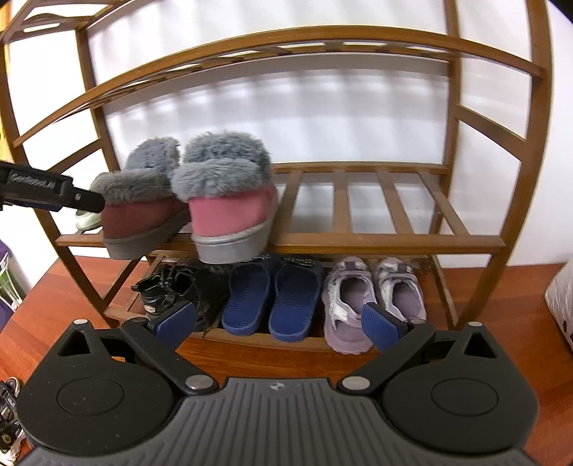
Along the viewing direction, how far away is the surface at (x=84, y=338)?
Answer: Roughly 2.7 in from the viewpoint.
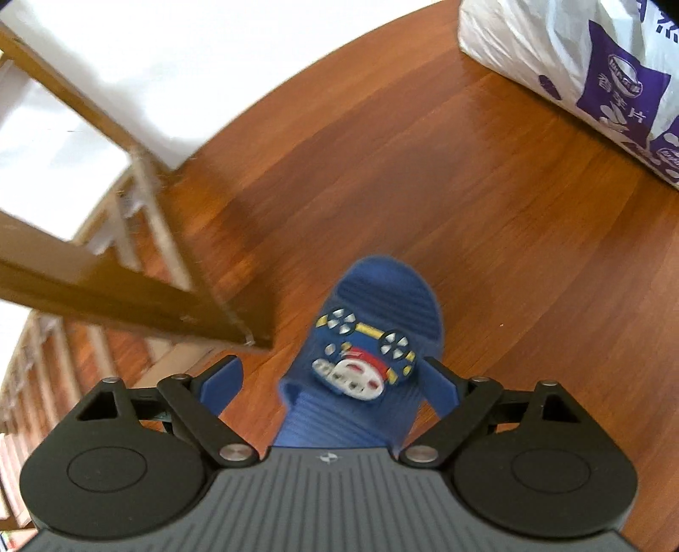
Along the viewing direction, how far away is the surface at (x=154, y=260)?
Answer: Roughly 10.9 in from the viewpoint.
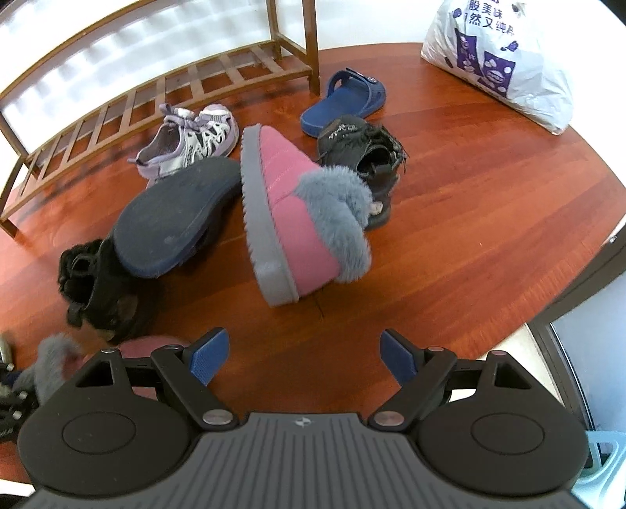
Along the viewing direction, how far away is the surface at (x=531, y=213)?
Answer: Roughly 12.0 in from the viewpoint.
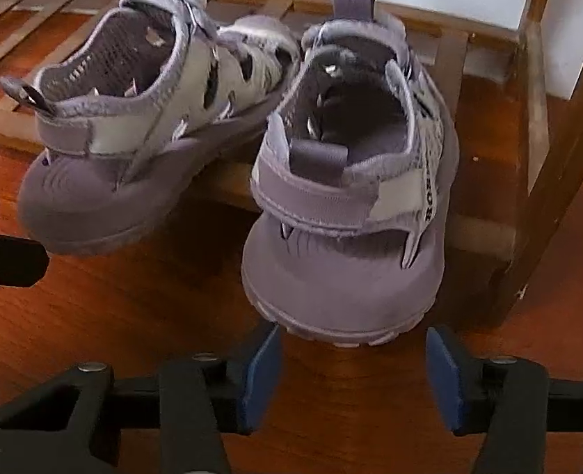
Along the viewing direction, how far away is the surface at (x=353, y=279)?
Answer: Roughly 6.8 in from the viewpoint.
